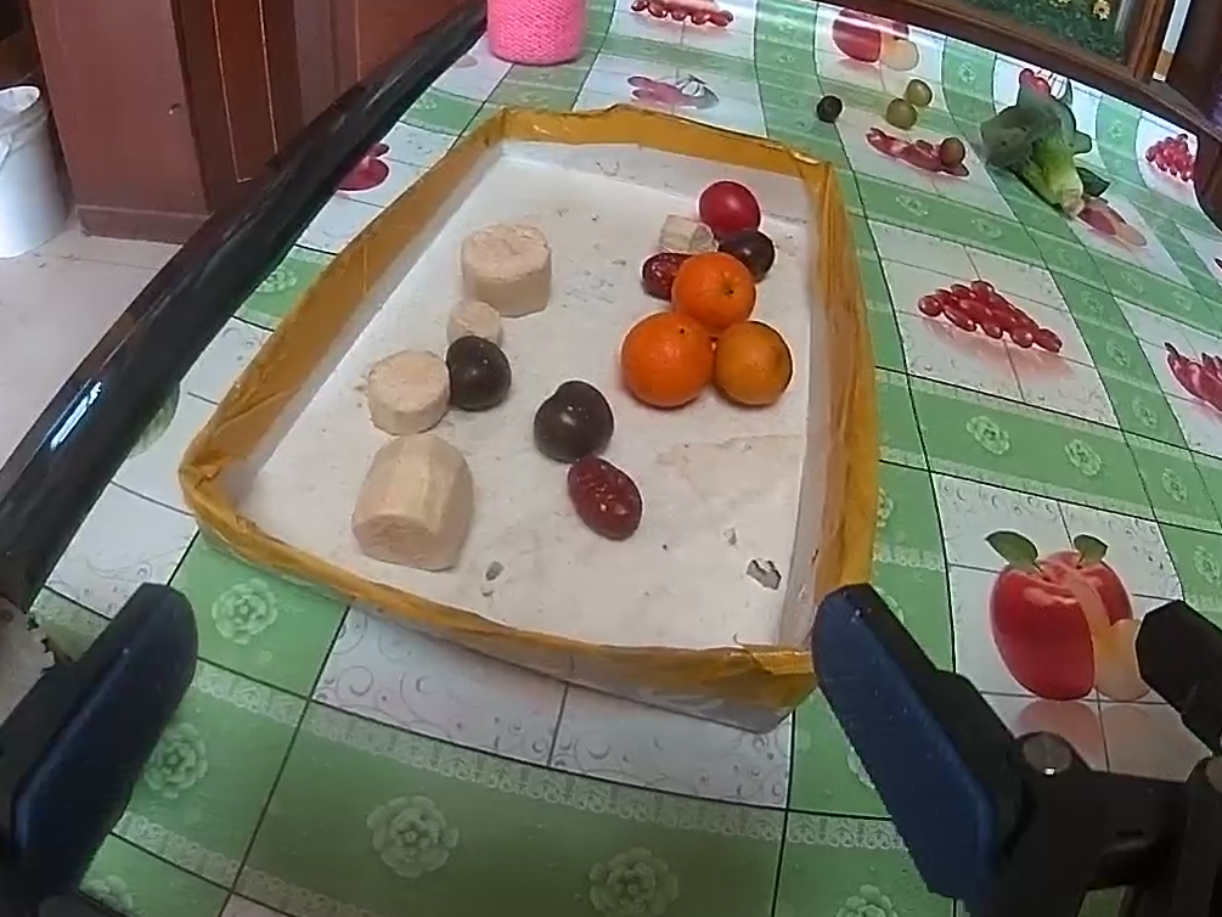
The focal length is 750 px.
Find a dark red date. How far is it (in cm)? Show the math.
Pixel: (604, 493)
Opposite edges: (572, 465), (636, 529)
Apparent size = √((636 - 572)² + (529 - 465)²) = 91 px
Real size ≈ 2.9 cm
Distance = focal length · real size / apparent size = 750 · 2.9 / 91 = 23.9 cm
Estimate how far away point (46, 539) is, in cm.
21.4
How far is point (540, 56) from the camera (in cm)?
53.5
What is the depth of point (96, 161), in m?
1.53
